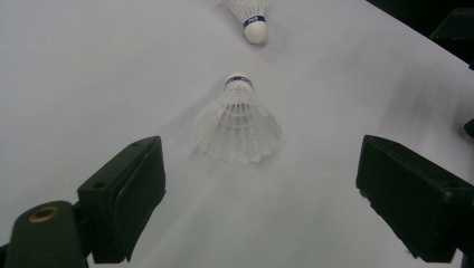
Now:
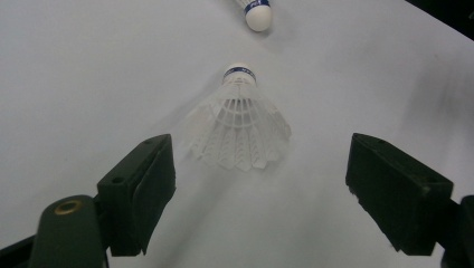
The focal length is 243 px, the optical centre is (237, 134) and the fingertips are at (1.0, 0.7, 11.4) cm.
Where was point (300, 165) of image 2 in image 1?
[290, 160]
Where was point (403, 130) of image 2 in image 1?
[381, 130]
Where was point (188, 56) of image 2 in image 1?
[193, 66]
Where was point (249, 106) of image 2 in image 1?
[247, 110]
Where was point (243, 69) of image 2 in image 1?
[242, 78]
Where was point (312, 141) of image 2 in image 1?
[301, 139]
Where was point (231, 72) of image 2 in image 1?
[232, 80]
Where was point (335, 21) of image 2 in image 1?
[325, 33]
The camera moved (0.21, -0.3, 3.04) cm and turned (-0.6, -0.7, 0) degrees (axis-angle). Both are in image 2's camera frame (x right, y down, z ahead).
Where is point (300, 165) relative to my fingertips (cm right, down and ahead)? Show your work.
Match in image 1: (290, 160)
Lens distortion: small
Corrected for the turn = (290, 160) rotated by (0.6, 0.7, 0) degrees = (293, 157)
Disparity in y = 157 − 165 = -8 px, too small to triangulate
Estimated depth ≈ 18.1 cm
Right of the camera = (x − centre x) × depth / focal length = (300 − 237) × 18.1 / 243 = 4.7 cm
Down from the camera = (y − centre y) × depth / focal length = (165 − 134) × 18.1 / 243 = 2.3 cm
Offset = (right, down, depth) − fingertips = (4.7, 2.3, 18.1) − (1.0, 0.7, 11.4) = (3.7, 1.6, 6.7) cm
Between the fingers? no
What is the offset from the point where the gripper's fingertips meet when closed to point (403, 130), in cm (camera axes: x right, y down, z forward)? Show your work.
Match in image 1: (381, 130)
Lens distortion: small
Corrected for the turn = (381, 130) rotated by (0.6, 0.7, 0) degrees = (385, 127)
Disparity in x = 385 − 403 = -18 px
Pixels from centre = 385 − 237 = 148 px
Depth = (focal length × move right − pixels from centre × move ahead) / disparity = (243 × 0.21 − 148 × 3.04) / (-18) = (51.03 − 449.92) / (-18) = -398.89 / (-18) = 22.2 cm
Right of the camera = (x − centre x) × depth / focal length = (403 − 237) × 22.2 / 243 = 15.2 cm
Down from the camera = (y − centre y) × depth / focal length = (130 − 134) × 22.2 / 243 = -0.4 cm
Offset = (right, down, depth) − fingertips = (15.2, -0.4, 22.2) − (1.0, 0.7, 11.4) = (14.2, -1.1, 10.8) cm
Between the fingers? no
